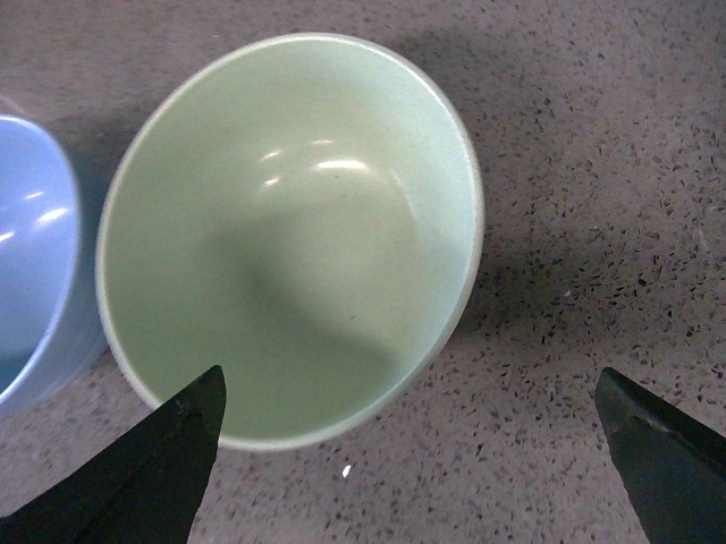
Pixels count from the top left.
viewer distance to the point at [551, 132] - 6.6 in.
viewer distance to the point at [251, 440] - 5.0 in.
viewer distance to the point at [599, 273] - 6.1 in.
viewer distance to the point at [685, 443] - 3.0 in.
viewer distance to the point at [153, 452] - 2.8 in.
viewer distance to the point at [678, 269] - 5.8 in.
